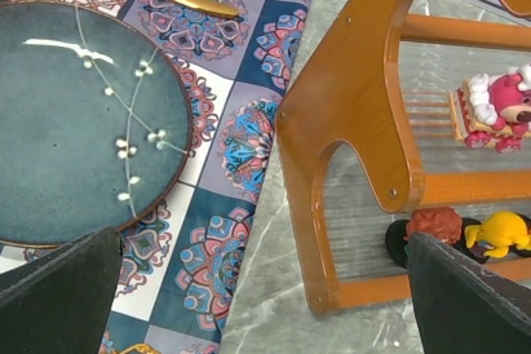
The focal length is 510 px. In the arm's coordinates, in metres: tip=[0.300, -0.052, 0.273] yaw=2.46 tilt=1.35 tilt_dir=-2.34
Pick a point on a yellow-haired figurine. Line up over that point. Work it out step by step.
Yellow-haired figurine: pixel (505, 230)
Going straight down, the gripper lands at: (149, 350)
Offset right in the picture: about 0.275 m
Offset up in the picture: about 0.104 m
Picture right, in the arm's axes = (cos(yaw), sin(yaw)) = (cos(2.46), sin(2.46)) = (-0.777, 0.630)
Picture up, in the arm's axes = (-sin(yaw), cos(yaw)) = (-0.630, -0.777)
Move = offset right * picture right + offset up * picture up = 0.275 * (-0.777, 0.630) + 0.104 * (-0.630, -0.777) = (-0.279, 0.092) m
Target = tip + move = (0.300, -0.052) + (-0.279, 0.092) = (0.021, 0.040) m
Distance to move = sqrt((-0.279)^2 + 0.092^2) = 0.294 m
Lined up already (within 0.02 m)? 0.294 >= 0.02, so no
